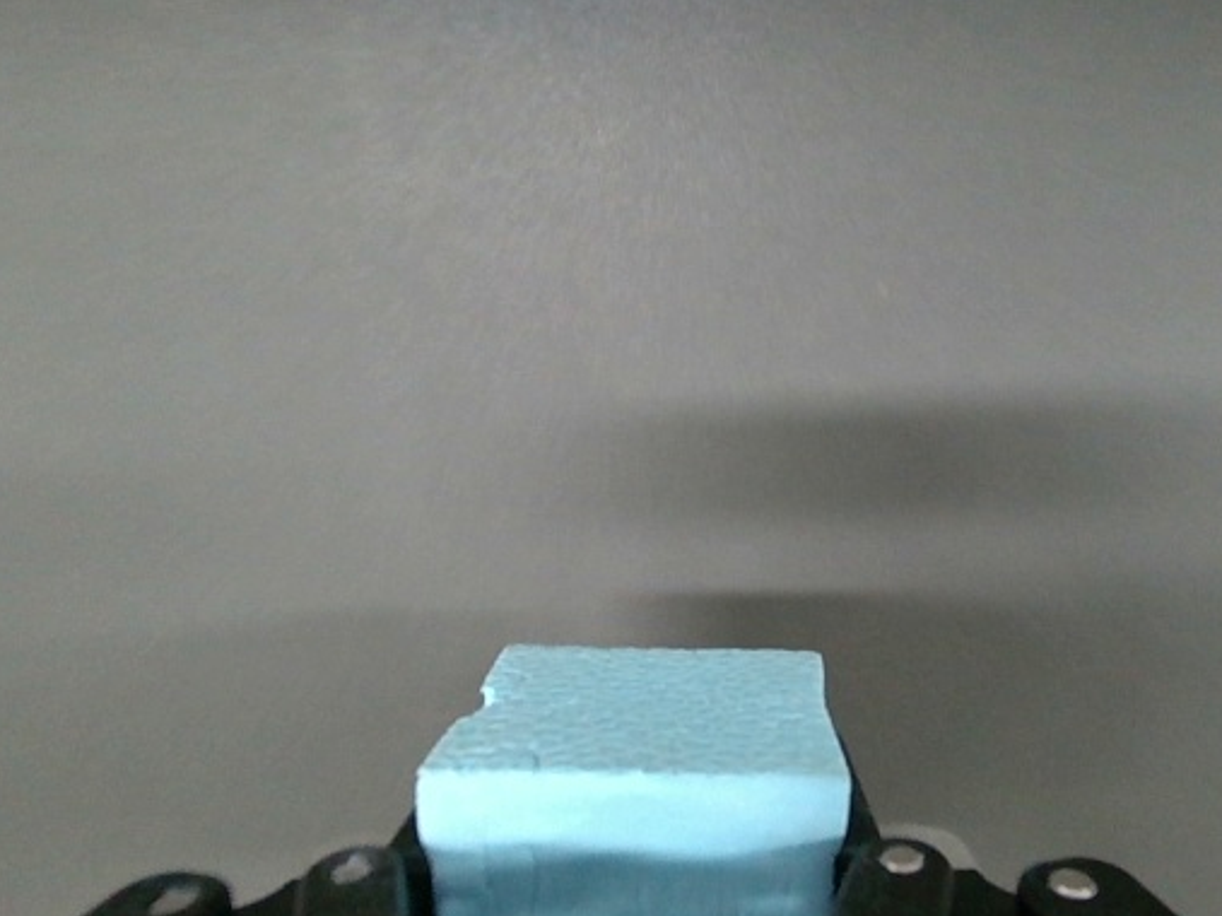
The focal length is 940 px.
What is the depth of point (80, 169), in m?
0.238
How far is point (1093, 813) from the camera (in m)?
0.266
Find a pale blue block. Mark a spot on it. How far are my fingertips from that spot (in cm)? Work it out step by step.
Where the fingertips would meet: at (655, 821), depth ≈ 16.4 cm
Pale blue block: at (635, 818), depth ≈ 11.6 cm
Ahead = object depth − fingertip depth = 11.6 − 16.4 = -4.8 cm
Right of the fingertips ≈ 0.1 cm
Down from the fingertips ≈ -1.9 cm
Total distance = √(ahead² + right² + down²) = √((-4.8)² + 0.1² + (-1.9)²) = 5.2 cm
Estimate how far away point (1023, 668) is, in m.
0.259
